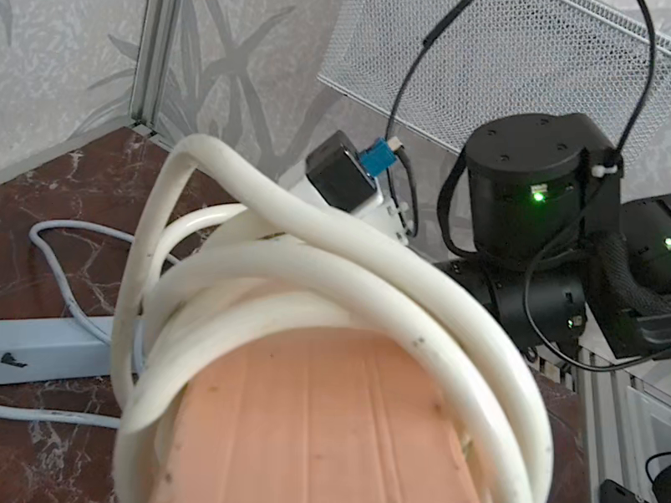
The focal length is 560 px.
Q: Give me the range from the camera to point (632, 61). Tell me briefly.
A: From the lens, point (632, 61) is about 609 mm away.
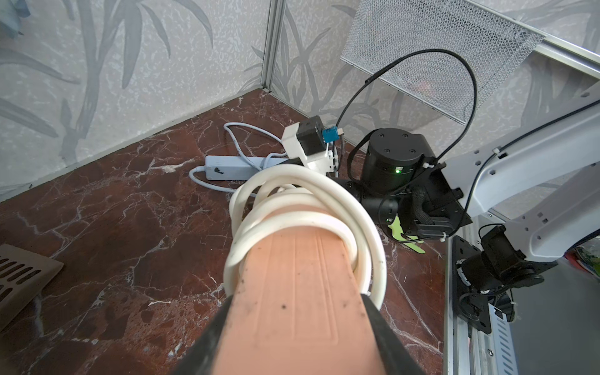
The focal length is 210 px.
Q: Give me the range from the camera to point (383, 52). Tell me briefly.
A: From the lens, point (383, 52) is about 578 mm away.
